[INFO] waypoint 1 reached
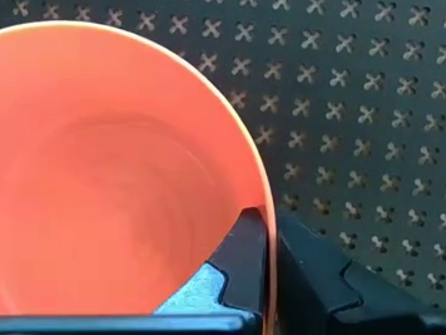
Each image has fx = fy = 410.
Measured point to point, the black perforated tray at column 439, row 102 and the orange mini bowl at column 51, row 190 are 0.136 m apart.
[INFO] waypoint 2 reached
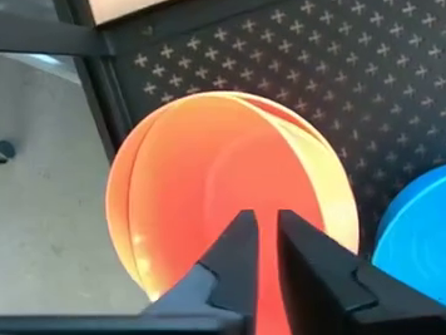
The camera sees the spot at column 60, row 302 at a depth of 1.304 m.
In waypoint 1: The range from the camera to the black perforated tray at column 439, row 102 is 0.132 m.
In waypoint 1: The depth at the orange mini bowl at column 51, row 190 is 0.144 m.
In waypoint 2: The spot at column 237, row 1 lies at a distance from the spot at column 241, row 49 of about 0.025 m.
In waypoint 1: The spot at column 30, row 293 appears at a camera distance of 0.147 m.
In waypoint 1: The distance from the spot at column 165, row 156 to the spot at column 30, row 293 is 0.069 m.
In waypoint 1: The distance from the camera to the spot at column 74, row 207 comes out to 0.146 m.
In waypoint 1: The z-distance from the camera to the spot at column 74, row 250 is 0.148 m.
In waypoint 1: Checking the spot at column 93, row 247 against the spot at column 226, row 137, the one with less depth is the spot at column 226, row 137.
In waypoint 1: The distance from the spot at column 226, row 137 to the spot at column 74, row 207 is 0.071 m.
